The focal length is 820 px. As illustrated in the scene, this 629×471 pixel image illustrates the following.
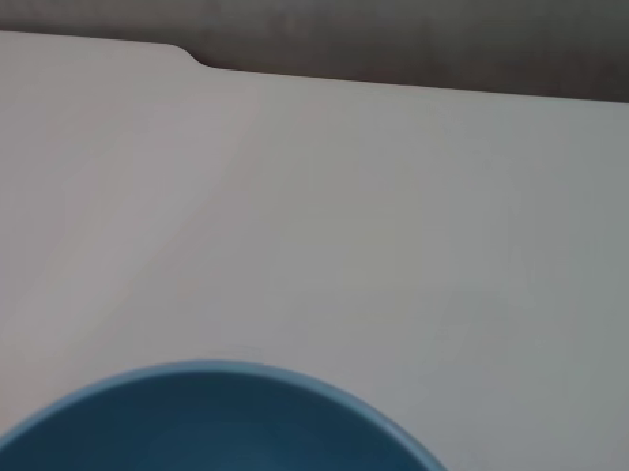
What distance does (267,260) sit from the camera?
438 mm

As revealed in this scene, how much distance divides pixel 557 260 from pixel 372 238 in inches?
3.72

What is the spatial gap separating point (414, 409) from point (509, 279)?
84mm

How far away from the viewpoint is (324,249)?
1.427 ft

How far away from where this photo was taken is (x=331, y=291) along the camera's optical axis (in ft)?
1.350

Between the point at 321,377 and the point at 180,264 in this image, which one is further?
the point at 180,264

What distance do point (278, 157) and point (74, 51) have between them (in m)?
0.246

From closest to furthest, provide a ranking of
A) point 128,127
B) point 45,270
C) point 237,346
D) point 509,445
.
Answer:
point 509,445
point 237,346
point 45,270
point 128,127

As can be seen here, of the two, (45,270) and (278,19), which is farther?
(278,19)

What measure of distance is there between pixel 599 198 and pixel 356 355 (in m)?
0.150

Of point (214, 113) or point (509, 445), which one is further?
point (214, 113)

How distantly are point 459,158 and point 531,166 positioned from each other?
4.1 cm

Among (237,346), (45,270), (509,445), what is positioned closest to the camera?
(509,445)

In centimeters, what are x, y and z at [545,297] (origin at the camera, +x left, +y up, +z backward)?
(-10.6, -2.9, -38.0)

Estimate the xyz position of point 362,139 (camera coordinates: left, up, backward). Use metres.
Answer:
(-0.029, 0.058, -0.496)

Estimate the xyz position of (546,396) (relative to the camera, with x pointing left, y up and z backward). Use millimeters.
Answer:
(-96, -67, -342)

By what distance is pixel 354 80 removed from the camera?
58.8 centimetres

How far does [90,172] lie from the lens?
53.4cm

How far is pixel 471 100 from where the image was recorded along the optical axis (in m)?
0.500

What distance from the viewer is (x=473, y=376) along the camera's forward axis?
1.171ft

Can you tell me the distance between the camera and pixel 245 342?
40.0 centimetres

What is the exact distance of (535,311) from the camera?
376mm

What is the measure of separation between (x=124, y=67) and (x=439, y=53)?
23.6cm
